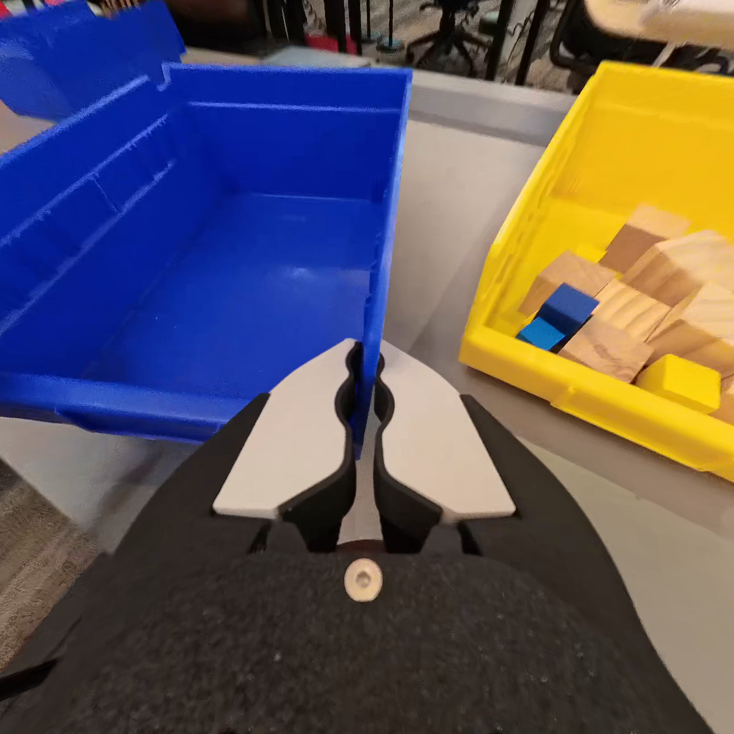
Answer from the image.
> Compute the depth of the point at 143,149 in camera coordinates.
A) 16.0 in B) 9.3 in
B
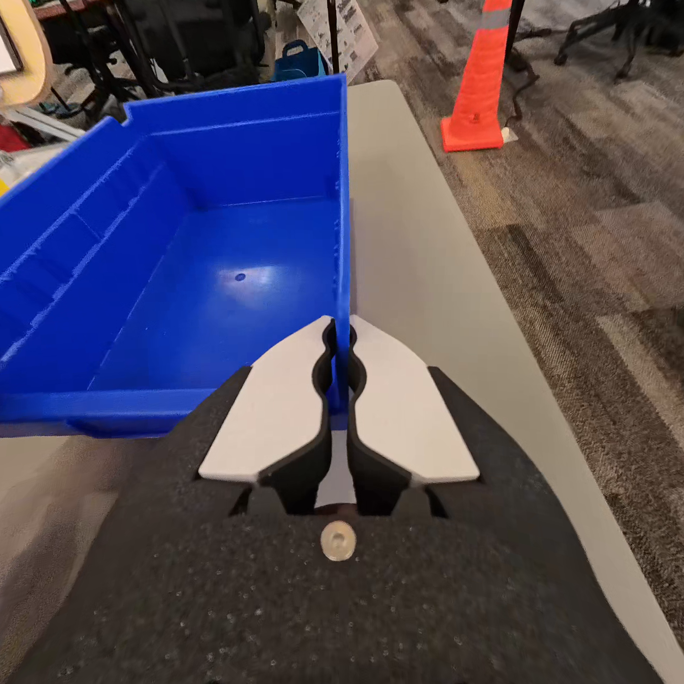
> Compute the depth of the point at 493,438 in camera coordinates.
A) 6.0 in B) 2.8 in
B
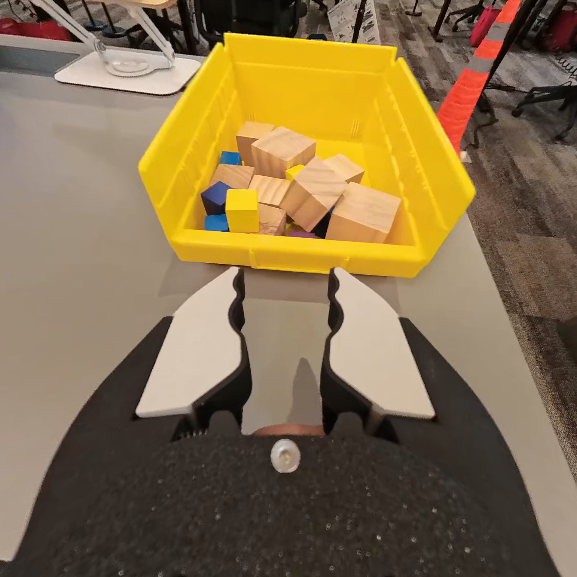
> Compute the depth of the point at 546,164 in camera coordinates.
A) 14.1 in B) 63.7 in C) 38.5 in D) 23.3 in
B
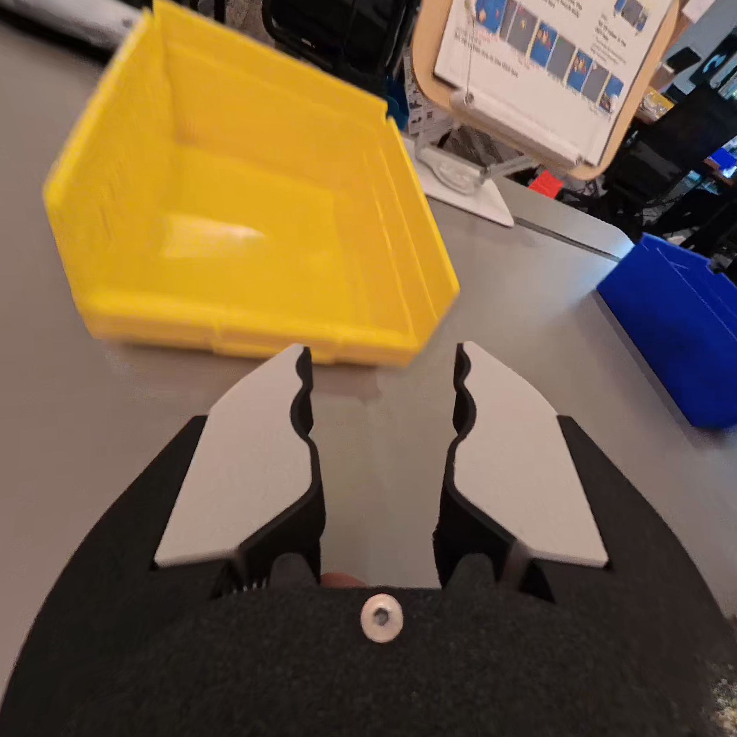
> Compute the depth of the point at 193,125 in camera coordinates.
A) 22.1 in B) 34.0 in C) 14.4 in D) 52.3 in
C
